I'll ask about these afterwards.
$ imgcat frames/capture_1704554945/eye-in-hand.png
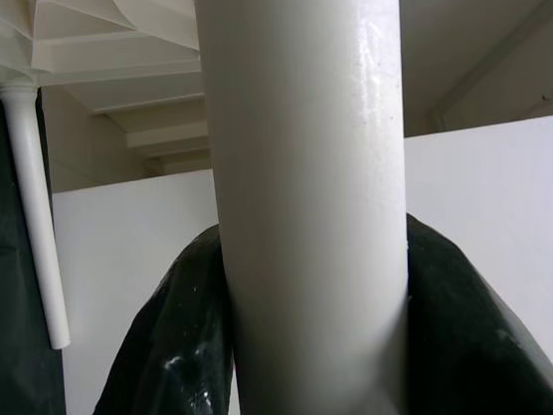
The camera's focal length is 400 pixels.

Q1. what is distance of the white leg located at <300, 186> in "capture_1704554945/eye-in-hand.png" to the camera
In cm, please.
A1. 5.9 centimetres

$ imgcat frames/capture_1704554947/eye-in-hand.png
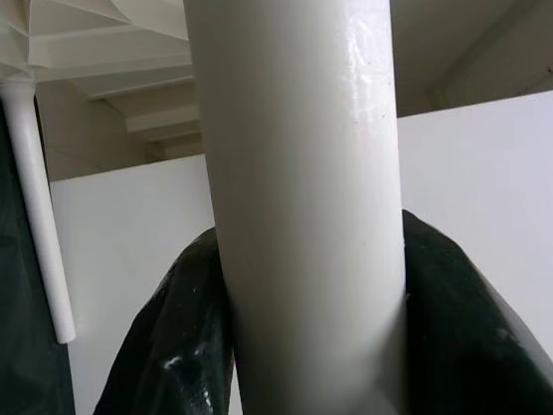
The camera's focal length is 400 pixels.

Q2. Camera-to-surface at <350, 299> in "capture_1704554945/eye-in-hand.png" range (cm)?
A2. 6.1 centimetres

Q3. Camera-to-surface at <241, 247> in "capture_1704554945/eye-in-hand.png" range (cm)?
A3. 6.5 centimetres

